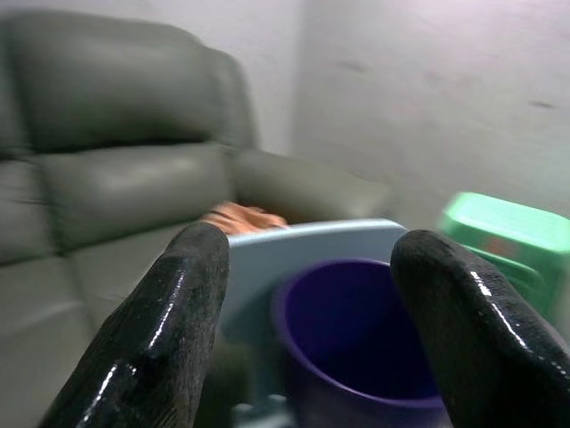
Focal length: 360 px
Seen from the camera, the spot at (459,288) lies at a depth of 7 cm.
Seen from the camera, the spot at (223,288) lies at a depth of 10 cm.
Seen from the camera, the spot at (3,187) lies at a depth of 83 cm.
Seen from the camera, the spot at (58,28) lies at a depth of 88 cm.
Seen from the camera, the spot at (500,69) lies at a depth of 97 cm.
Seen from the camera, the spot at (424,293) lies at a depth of 8 cm.
